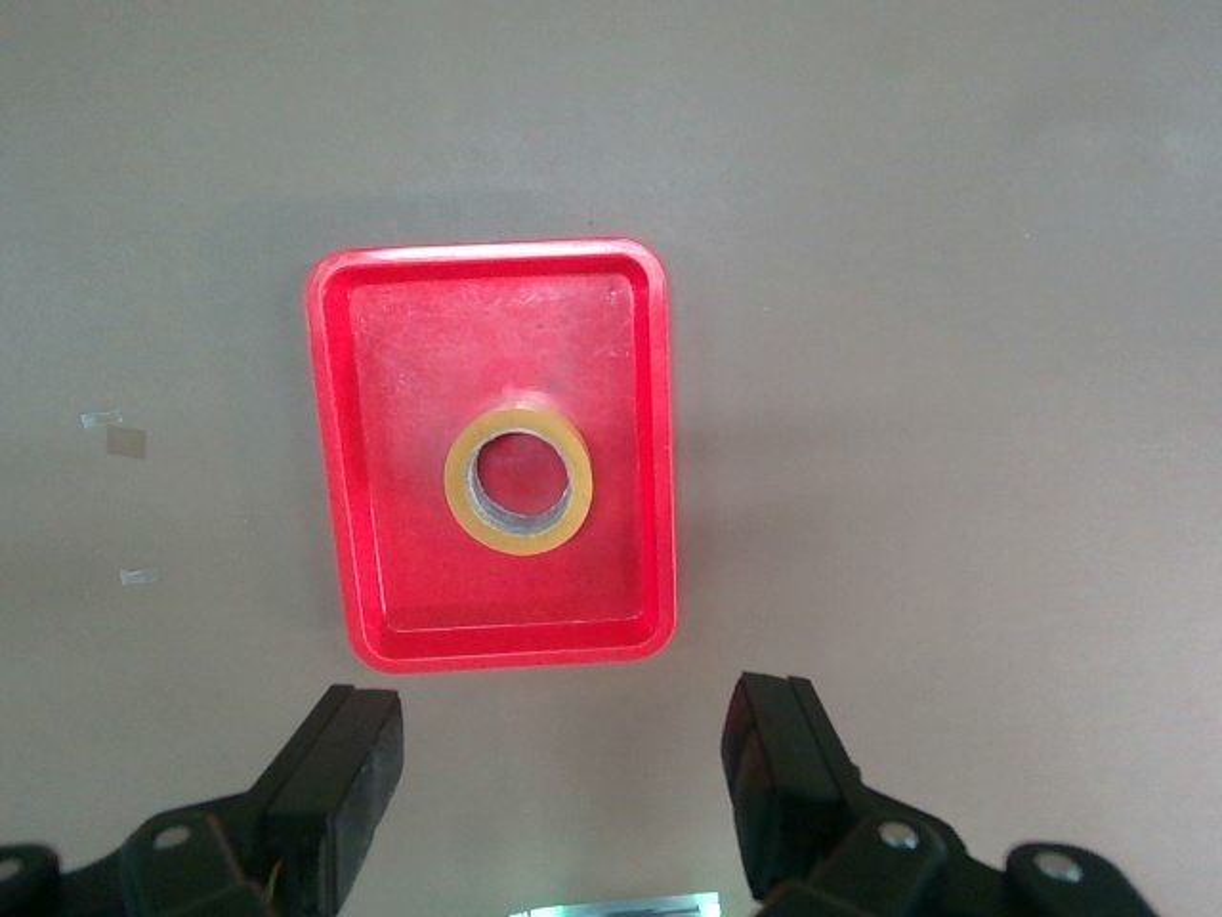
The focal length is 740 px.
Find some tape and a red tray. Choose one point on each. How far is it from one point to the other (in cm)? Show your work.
Tape: at (510, 533), depth ≈ 57.1 cm
Red tray: at (493, 377), depth ≈ 58.3 cm
Offset across the image ≈ 12.3 cm
Depth offset = 58.3 − 57.1 = 1.2 cm
Straight-line distance = √(offset across the image² + depth offset²) = √(12.3² + 1.2²) = 12.4 cm
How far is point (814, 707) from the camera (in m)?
0.20
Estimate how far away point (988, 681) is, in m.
0.66
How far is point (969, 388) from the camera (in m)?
0.60
